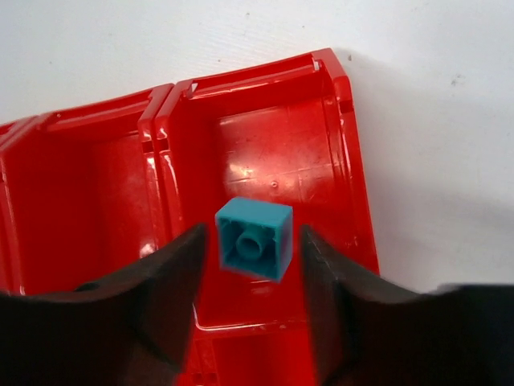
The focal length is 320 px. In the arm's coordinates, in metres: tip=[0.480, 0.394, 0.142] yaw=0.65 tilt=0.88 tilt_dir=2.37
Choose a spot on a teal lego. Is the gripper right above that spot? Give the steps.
Teal lego: pixel (254, 238)
Where the gripper would land: (252, 230)
Gap right in the picture ~ 0.001 m
Gap up in the picture ~ -0.003 m
Picture right, in the arm's axes = (cos(yaw), sin(yaw)) = (cos(0.65), sin(0.65)) = (0.796, 0.605)
Picture up, in the arm's axes = (-sin(yaw), cos(yaw)) = (-0.605, 0.796)
Move = gap right * picture right + gap up * picture up = 0.001 * (0.796, 0.605) + (-0.003) * (-0.605, 0.796) = (0.003, -0.002) m
New position = tip + move = (0.480, 0.394) + (0.003, -0.002) = (0.483, 0.392) m
Length of the move = sqrt(0.003**2 + (-0.002)**2) = 0.004 m
Lined up (within 0.02 m)? 0.004 < 0.02, so yes
